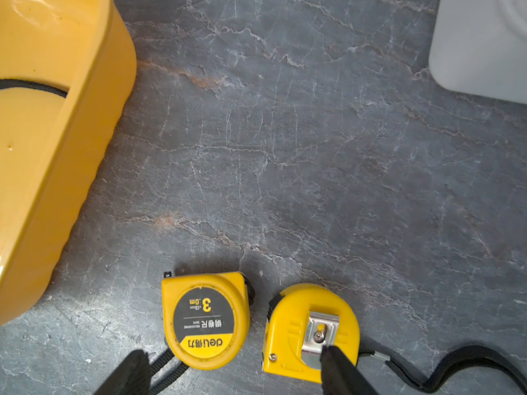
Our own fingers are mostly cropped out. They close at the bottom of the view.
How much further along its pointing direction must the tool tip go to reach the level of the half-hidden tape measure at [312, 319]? About 6 centimetres
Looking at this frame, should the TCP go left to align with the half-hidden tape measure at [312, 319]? No
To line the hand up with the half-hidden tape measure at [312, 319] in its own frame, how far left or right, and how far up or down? 5 centimetres to the right, 4 centimetres down
